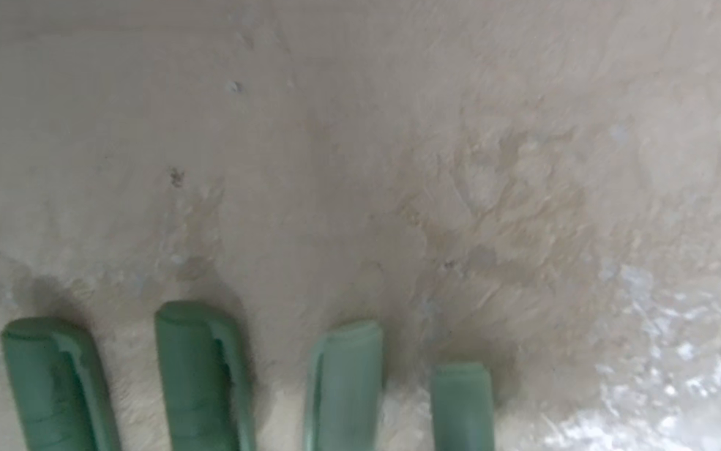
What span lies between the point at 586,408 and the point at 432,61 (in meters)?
0.08

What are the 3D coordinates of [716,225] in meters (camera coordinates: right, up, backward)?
(0.071, 0.000, -0.086)

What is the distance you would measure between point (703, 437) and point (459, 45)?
0.310 ft

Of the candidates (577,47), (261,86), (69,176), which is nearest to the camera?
(577,47)

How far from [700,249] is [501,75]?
5.3cm

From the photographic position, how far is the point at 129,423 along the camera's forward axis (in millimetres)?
143

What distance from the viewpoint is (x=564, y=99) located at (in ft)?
0.30

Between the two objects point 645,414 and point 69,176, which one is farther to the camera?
point 69,176

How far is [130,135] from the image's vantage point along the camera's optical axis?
12.7 centimetres

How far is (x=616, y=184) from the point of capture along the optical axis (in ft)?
0.30

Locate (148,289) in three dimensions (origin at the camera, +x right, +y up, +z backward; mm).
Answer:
(-49, -14, -133)

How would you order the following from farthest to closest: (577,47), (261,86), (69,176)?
(69,176), (261,86), (577,47)

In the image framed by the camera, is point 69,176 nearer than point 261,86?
No

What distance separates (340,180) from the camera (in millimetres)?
112

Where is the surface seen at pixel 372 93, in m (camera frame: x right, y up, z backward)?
(0.003, 0.026, -0.106)

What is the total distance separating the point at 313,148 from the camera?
0.369ft

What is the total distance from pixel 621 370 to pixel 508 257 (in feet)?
0.11

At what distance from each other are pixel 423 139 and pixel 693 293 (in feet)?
0.21

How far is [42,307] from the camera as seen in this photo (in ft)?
0.47

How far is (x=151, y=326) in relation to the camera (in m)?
0.14

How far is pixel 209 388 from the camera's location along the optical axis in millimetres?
119

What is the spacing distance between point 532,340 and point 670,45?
0.06 meters

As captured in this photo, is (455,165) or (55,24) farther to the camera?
(55,24)
